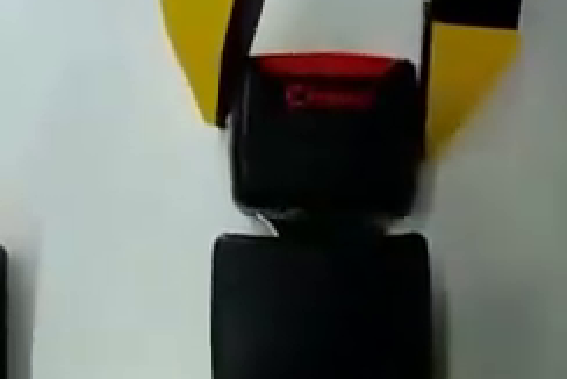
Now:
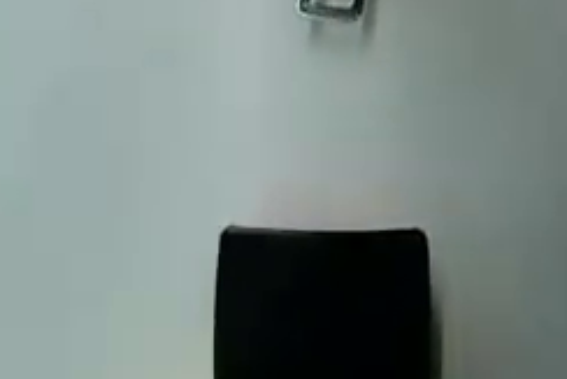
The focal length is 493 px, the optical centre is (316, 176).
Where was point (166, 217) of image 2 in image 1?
out of view
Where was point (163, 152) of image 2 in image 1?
out of view
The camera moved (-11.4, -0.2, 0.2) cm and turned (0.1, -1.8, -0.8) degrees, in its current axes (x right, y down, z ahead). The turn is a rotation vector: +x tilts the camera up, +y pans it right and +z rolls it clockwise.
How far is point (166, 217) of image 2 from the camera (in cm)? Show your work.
In image 1: out of view, so can't triangulate
Depth by eye ≈ 14.7 cm
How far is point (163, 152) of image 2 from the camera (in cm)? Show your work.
In image 1: out of view, so can't triangulate
Depth by eye ≈ 15.5 cm
